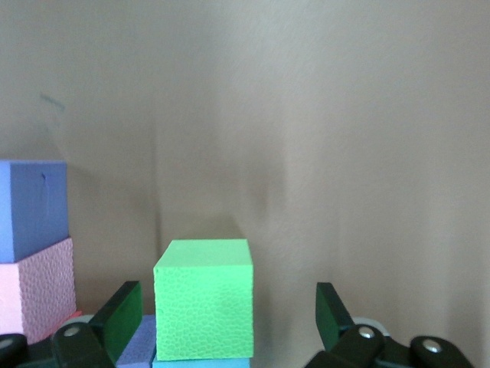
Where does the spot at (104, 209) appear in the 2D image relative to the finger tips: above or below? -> Above.
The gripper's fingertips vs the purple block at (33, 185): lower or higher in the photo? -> Lower.
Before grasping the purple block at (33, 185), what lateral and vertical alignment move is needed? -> 128 mm left, then 61 mm up.
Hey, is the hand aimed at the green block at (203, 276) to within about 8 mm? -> No.
